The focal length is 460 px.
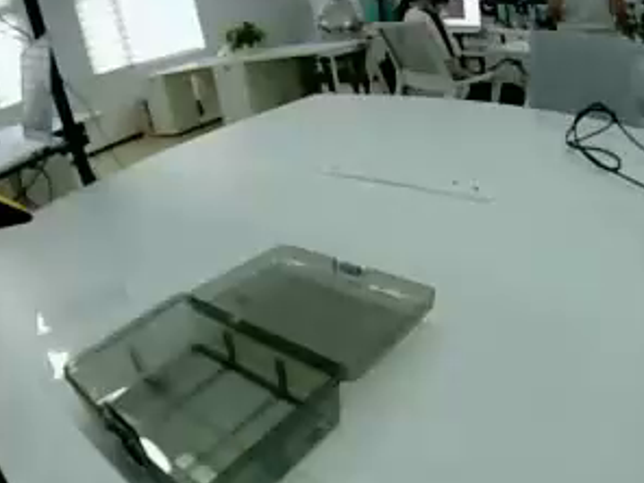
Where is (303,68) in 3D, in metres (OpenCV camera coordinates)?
(-0.116, -1.643, 4.182)

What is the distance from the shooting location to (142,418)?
0.287 meters

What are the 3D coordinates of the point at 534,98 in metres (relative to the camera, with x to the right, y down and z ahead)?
(0.536, -0.355, 1.020)

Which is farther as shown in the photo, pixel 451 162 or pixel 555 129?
pixel 555 129

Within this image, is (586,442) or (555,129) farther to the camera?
(555,129)

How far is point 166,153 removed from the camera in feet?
3.219

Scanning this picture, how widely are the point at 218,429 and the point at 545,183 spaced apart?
0.536m

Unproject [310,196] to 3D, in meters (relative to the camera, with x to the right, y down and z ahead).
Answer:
(-0.015, -0.061, 0.627)

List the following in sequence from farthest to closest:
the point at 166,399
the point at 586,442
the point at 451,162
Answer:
the point at 451,162, the point at 166,399, the point at 586,442

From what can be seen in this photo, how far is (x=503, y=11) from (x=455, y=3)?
3.214m

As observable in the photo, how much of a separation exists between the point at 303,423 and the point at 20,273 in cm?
50.2

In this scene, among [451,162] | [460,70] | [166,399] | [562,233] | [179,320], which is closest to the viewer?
[166,399]

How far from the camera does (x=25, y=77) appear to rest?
0.929 meters

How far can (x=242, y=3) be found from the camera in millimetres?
5439

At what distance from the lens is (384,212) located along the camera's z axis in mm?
555

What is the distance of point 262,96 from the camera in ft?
12.768

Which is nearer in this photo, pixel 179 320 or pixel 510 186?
pixel 179 320

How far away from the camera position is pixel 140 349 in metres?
0.322

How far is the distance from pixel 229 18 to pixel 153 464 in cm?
603.9

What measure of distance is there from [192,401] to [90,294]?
0.231 meters

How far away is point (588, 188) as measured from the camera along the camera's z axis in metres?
0.569

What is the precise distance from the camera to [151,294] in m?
0.440

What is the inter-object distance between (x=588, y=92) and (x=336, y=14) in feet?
11.796
